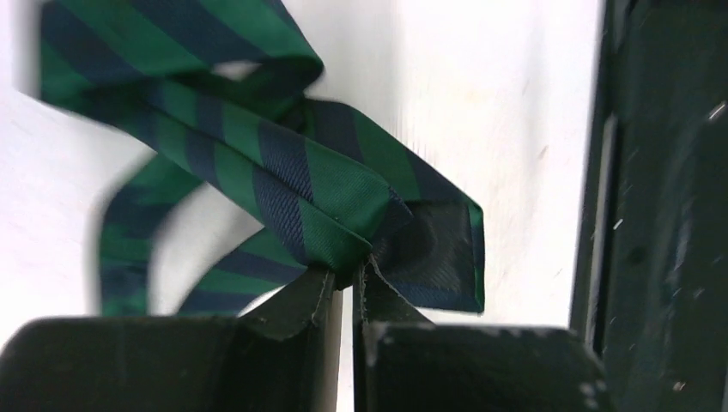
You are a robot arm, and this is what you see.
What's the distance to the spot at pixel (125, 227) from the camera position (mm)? Roughly 246 mm.
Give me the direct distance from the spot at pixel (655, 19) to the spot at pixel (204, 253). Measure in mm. Roughly 383 mm.
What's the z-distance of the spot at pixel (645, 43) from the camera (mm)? Roughly 287 mm.
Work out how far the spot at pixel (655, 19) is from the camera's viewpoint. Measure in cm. Roughly 28.5 cm.
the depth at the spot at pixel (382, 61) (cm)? Roughly 25.8 cm.
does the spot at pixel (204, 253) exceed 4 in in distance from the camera Yes.
